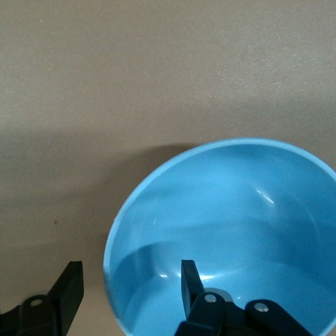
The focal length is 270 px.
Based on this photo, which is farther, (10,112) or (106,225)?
(106,225)

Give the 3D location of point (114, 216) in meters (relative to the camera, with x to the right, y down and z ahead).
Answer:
(-0.036, 0.033, 0.182)

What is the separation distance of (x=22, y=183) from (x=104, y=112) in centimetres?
7.1

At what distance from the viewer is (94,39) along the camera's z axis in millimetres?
158

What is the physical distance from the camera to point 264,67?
0.571ft

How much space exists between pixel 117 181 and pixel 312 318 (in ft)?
0.46

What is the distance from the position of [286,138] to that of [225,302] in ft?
0.39

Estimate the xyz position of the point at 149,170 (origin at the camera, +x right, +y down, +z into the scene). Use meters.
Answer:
(-0.012, 0.002, 0.178)

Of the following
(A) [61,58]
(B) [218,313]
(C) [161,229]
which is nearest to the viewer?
(B) [218,313]

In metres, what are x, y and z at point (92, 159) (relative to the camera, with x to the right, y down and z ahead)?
(-0.049, -0.005, 0.172)

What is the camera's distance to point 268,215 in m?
0.18

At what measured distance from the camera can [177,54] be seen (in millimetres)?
166

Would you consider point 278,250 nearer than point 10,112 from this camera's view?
No

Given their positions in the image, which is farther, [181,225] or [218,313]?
[181,225]

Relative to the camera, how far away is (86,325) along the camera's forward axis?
0.20 metres

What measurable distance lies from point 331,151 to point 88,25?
0.18 meters

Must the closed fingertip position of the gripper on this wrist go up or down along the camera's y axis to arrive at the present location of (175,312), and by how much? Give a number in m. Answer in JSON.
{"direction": "down", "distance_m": 0.026}

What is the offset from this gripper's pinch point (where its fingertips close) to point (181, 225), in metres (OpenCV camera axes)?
(0.030, -0.026, 0.019)

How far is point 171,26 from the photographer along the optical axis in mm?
162

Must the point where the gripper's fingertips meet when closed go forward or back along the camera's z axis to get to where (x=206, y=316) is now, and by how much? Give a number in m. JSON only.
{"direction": "back", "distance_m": 0.061}

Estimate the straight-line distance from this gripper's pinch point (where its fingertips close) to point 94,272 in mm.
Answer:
41

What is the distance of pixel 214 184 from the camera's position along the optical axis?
0.18 metres

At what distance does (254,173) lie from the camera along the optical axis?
0.555 feet

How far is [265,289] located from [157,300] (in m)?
0.07

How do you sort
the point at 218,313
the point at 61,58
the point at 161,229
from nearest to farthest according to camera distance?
the point at 218,313, the point at 61,58, the point at 161,229

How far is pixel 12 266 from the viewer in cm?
18.0

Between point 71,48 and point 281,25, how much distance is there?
0.13 metres
